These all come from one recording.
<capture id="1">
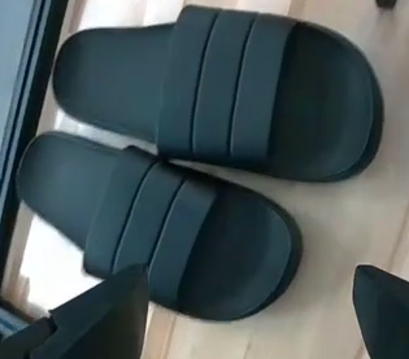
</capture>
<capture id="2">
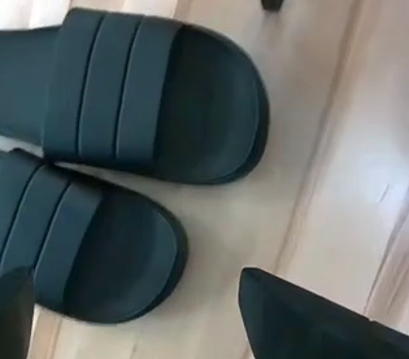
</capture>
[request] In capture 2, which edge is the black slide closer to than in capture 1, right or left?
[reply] left
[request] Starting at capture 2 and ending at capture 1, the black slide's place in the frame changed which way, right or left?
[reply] right
